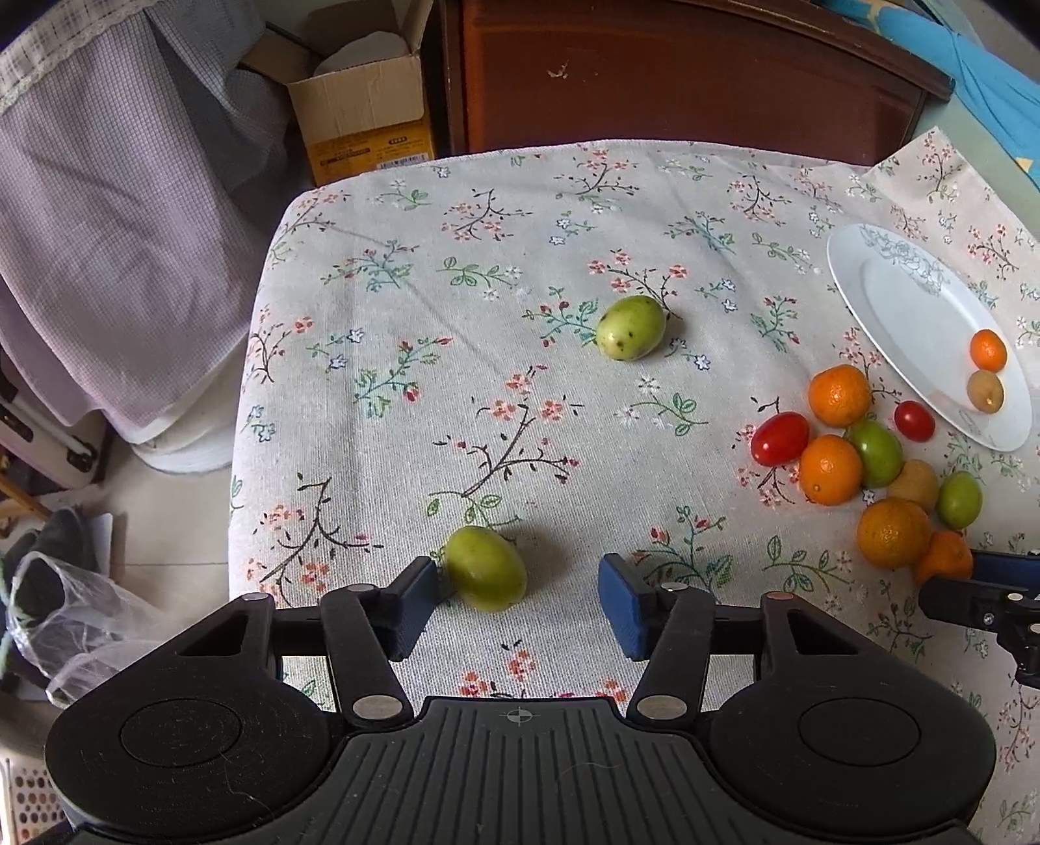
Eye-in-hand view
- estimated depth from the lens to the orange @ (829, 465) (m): 0.166
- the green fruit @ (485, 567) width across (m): 0.024
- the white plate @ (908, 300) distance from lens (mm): 253
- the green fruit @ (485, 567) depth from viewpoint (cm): 14.9
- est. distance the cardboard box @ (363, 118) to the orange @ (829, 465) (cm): 45.2
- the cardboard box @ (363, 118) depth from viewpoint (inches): 14.0
